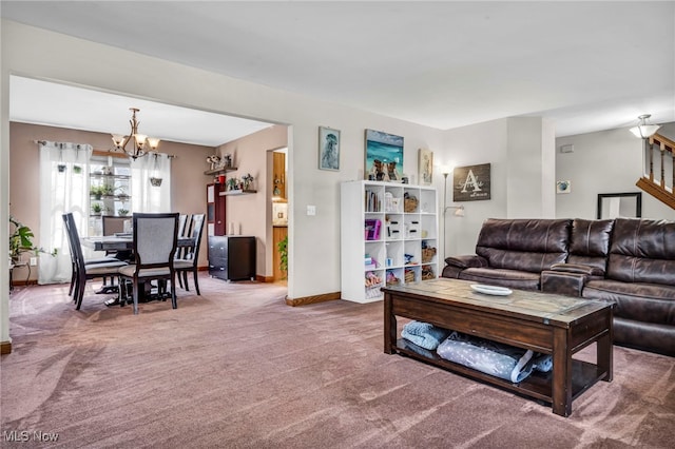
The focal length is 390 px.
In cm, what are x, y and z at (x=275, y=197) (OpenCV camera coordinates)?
(-106, -46, 662)

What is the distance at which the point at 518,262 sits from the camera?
4234 millimetres

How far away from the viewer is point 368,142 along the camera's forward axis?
5.34 m

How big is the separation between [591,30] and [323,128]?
283cm

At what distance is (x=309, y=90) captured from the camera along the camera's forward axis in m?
4.46

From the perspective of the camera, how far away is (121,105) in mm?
5184

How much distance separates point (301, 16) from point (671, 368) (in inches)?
139

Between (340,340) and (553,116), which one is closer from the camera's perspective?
(340,340)

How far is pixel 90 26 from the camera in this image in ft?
9.84

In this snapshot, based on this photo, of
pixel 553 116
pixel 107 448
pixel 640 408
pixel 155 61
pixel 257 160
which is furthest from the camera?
pixel 257 160

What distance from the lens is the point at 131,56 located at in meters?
3.45

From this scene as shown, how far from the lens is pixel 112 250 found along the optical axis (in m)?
4.45

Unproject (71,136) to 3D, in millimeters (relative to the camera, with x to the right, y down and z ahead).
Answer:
(-4469, -1478, 6484)

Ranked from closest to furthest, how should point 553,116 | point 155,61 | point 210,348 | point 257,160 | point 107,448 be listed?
1. point 107,448
2. point 210,348
3. point 155,61
4. point 553,116
5. point 257,160

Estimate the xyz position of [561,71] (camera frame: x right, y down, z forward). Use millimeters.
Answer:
(2266, -1551, 3906)

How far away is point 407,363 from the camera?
8.79 ft

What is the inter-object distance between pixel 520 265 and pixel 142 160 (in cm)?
655

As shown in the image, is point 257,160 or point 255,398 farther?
point 257,160

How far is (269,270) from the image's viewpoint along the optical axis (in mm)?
6375

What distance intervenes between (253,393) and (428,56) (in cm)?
311

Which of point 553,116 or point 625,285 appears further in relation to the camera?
point 553,116

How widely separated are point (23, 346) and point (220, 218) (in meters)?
4.54

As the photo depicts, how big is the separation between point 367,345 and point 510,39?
277 centimetres
